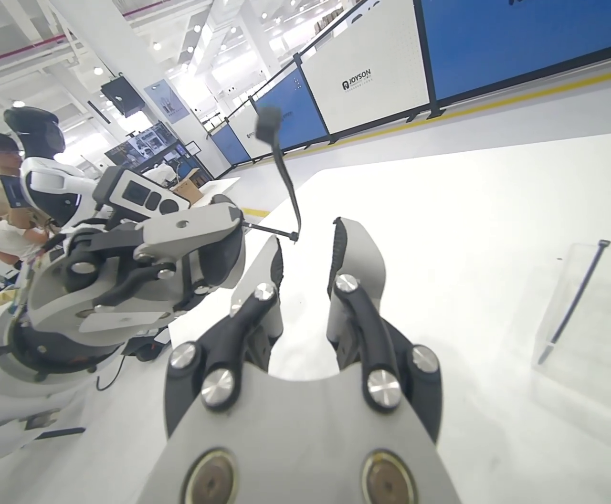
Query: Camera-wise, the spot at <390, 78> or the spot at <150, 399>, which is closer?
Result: It's the spot at <150, 399>.
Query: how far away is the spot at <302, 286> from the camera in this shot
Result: I'd estimate 0.35m.
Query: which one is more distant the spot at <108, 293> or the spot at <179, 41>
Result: The spot at <179, 41> is deeper.
